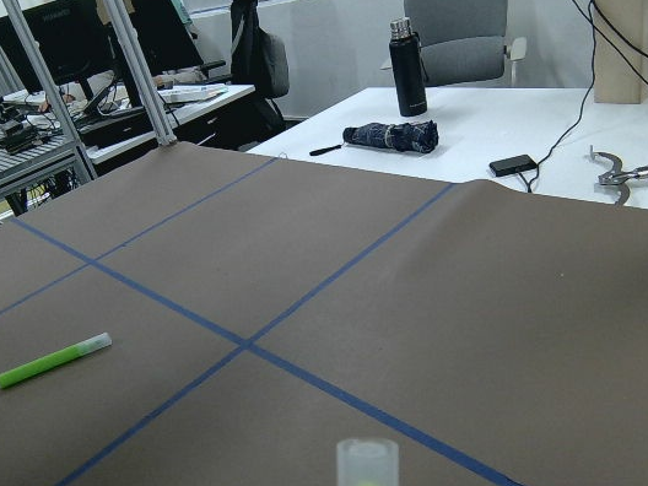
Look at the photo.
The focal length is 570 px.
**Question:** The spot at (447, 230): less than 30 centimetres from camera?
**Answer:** no

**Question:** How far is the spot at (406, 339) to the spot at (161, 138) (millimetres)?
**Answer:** 969 millimetres

